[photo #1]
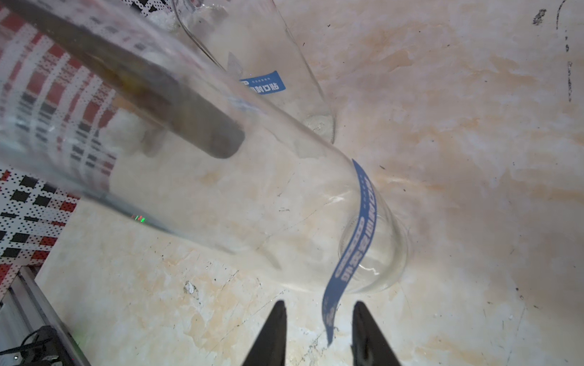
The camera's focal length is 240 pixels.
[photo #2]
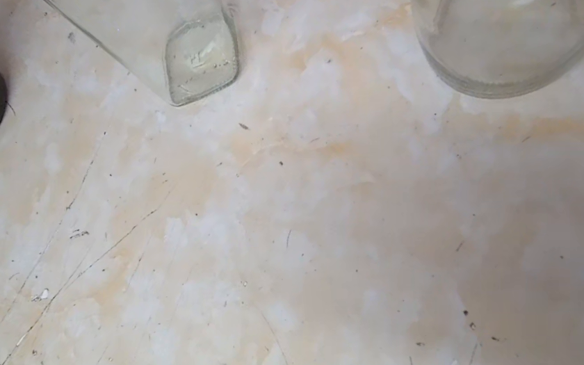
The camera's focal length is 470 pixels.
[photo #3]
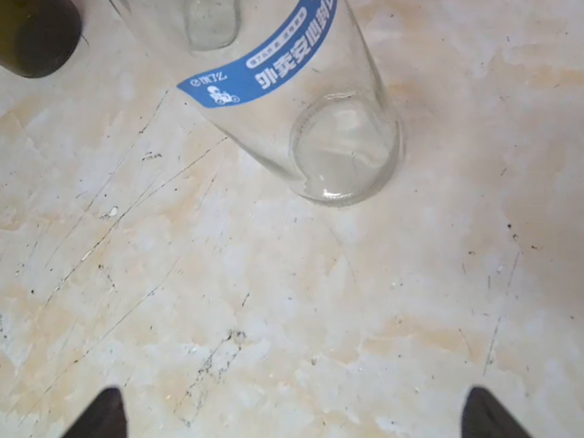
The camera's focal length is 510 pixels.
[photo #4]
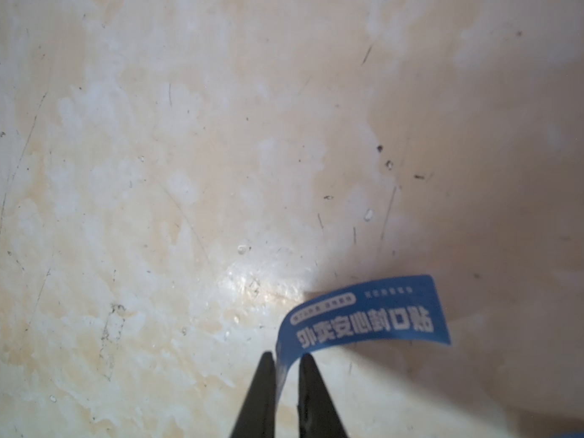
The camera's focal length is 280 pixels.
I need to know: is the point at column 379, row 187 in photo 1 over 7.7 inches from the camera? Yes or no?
Yes
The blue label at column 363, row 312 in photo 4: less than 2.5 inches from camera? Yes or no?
No
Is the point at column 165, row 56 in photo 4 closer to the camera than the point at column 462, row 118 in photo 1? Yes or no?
Yes
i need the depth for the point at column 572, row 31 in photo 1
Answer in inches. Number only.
8.4
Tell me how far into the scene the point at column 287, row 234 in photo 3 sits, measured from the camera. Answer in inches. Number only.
12.3
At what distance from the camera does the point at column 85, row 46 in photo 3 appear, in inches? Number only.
16.3
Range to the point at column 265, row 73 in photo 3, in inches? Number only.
6.9
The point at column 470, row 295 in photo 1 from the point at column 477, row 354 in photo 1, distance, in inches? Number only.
1.6
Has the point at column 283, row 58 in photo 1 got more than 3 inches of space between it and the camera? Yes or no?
Yes
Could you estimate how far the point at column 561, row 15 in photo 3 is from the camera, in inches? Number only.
10.9
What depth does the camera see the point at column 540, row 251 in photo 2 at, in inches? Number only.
8.2
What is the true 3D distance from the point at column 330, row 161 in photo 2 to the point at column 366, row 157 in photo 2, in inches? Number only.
0.8
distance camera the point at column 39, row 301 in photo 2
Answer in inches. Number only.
11.6
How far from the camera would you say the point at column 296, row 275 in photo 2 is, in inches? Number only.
9.5
